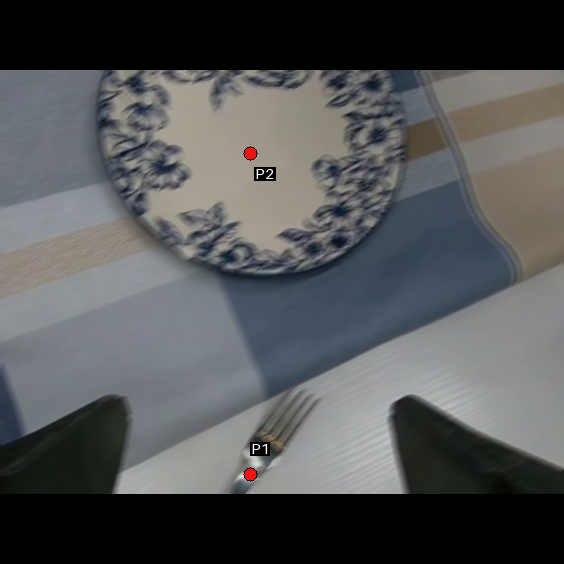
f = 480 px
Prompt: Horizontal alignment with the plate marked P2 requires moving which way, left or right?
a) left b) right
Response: a

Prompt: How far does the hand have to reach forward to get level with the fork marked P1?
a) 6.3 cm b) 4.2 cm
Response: a

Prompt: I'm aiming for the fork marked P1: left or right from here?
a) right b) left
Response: b

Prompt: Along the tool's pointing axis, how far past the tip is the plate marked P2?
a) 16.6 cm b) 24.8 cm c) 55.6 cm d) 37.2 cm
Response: b

